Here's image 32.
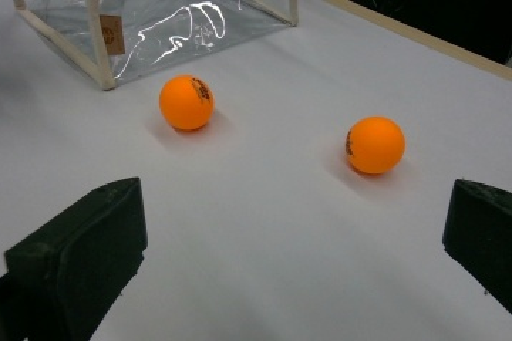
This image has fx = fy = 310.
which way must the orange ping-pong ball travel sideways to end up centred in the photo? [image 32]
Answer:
left
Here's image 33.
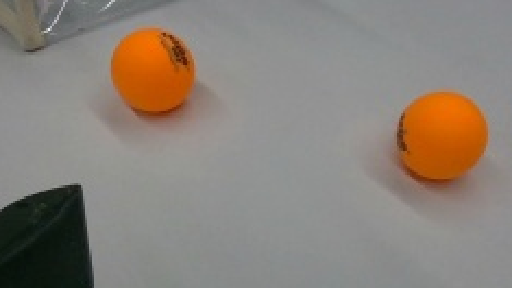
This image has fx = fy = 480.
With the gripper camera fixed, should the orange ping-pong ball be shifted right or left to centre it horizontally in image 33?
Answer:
left
